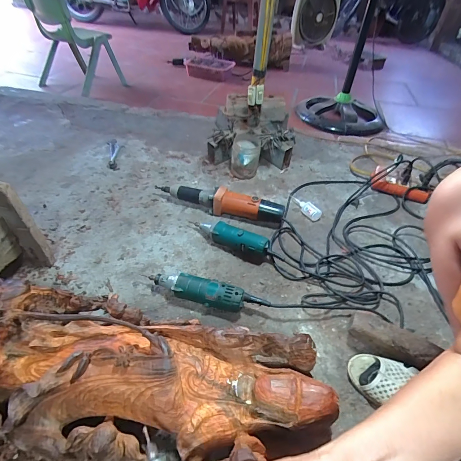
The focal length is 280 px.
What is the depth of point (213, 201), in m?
0.797
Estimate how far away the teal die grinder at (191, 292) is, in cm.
60.8
